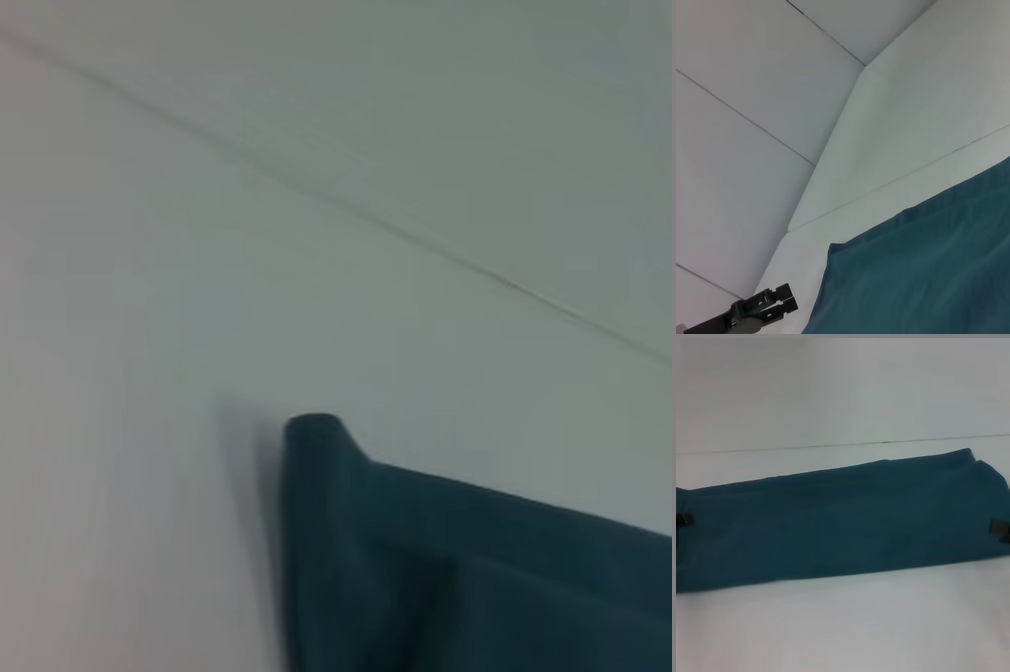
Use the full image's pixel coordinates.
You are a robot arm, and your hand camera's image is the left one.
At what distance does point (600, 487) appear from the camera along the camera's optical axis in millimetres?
341

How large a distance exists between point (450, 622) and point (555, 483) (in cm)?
7.4

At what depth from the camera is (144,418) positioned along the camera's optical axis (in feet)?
0.86

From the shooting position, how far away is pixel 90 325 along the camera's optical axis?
0.27 metres

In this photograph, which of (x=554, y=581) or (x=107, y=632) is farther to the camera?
(x=554, y=581)

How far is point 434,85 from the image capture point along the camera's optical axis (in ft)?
1.45

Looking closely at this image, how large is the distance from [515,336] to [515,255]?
0.04 metres

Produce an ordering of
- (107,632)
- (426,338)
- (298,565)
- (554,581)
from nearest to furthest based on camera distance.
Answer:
(107,632), (298,565), (554,581), (426,338)

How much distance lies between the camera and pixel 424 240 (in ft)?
1.22

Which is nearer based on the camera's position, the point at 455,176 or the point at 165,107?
the point at 165,107

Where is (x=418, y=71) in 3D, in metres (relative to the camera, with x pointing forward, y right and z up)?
(0.442, 0.030, 0.096)

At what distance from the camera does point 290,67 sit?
391mm

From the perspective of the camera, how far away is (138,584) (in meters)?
0.23

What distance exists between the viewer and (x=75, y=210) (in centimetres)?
29.2

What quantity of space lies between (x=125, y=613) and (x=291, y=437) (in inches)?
2.58

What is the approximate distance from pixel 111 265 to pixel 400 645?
0.11 metres

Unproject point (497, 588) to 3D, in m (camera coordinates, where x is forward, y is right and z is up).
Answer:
(0.281, 0.037, -0.057)

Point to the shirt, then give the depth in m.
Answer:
(632, 671), 0.292 m
